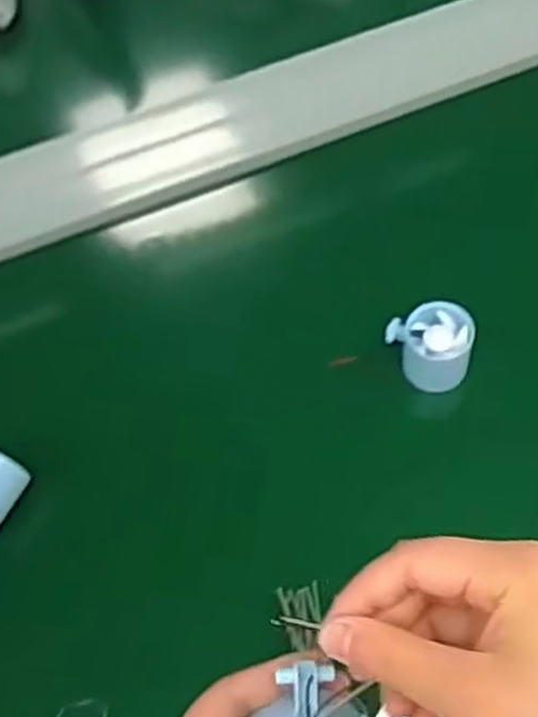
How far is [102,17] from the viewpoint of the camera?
46.49 inches

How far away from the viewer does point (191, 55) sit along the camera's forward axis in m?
1.253

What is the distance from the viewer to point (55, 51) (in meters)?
1.173

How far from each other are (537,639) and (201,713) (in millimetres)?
134

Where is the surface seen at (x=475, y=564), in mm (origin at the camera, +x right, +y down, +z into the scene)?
(64, 63, 255)

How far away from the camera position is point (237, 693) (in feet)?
1.031

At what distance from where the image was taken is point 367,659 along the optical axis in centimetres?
25.6

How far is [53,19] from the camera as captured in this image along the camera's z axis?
1.149m

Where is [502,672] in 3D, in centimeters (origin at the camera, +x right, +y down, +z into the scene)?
(6.7, 9.0, 23.4)

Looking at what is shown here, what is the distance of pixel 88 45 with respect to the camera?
3.911ft

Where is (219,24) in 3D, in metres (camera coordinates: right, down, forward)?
(-0.057, -0.431, 1.215)

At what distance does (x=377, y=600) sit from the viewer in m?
0.266

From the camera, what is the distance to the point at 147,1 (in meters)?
1.183
